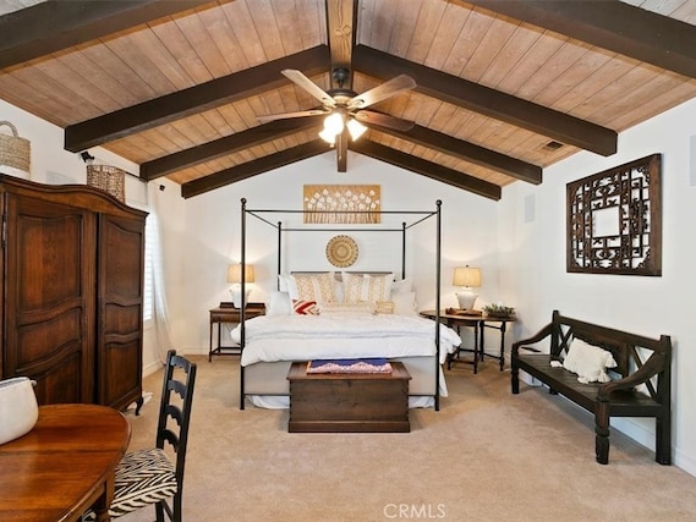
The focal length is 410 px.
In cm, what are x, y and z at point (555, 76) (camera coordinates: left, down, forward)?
(-152, -135, 305)

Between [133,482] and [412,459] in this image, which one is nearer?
[133,482]

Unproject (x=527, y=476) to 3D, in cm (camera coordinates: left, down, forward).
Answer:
(-118, 142, 274)

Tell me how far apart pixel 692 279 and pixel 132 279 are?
426cm

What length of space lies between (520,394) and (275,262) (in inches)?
147

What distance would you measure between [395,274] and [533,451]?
11.3 feet

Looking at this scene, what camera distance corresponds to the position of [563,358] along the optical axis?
419cm

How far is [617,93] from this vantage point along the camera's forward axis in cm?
302

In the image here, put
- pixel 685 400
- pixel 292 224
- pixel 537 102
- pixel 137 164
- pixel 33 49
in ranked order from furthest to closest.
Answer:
pixel 292 224, pixel 137 164, pixel 537 102, pixel 685 400, pixel 33 49

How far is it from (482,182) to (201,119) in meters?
3.97

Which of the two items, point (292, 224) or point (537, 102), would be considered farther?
point (292, 224)

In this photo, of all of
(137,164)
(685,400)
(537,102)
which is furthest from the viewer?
(137,164)

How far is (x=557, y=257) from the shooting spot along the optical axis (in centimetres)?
456

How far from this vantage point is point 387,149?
5944 mm

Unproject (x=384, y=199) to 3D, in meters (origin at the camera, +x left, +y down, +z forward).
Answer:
(-0.56, -0.94, 6.36)

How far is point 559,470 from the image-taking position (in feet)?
9.28

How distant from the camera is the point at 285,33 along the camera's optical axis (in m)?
3.10

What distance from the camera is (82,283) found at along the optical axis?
285 cm

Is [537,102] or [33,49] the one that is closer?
[33,49]

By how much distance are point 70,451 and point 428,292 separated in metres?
5.43

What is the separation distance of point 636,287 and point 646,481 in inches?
55.6

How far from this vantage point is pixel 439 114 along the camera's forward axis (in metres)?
4.28

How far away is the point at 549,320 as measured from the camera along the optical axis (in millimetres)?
4719
